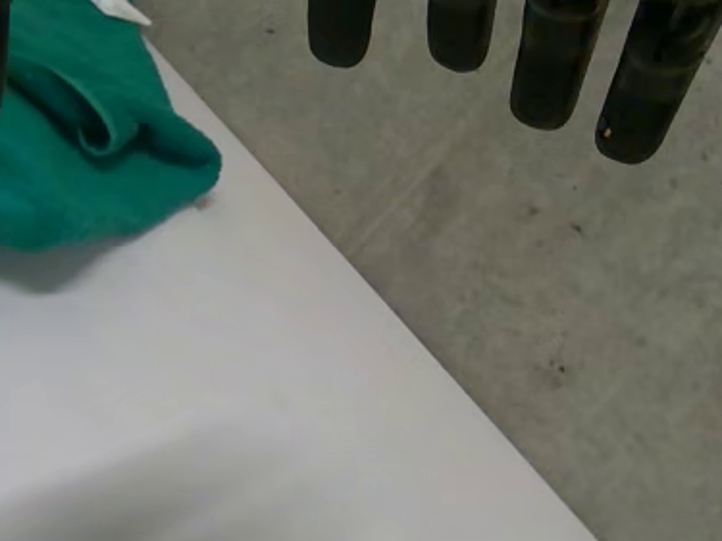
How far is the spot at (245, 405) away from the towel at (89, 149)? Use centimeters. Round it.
19 cm.
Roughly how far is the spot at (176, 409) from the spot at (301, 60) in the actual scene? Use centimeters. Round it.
43 cm.
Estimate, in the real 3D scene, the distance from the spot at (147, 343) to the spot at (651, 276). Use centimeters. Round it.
40 cm.
